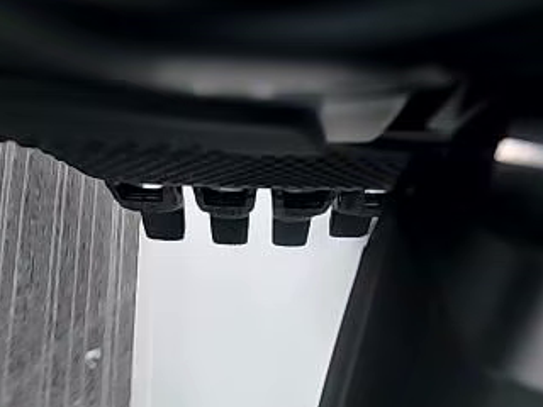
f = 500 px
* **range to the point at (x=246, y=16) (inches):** 2.2
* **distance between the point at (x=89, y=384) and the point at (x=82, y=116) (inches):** 22.1
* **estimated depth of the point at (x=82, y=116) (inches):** 2.5
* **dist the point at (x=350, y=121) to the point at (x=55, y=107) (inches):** 1.4
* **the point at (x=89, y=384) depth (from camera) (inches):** 21.6
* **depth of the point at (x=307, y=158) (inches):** 2.8
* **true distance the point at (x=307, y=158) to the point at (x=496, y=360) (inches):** 1.4
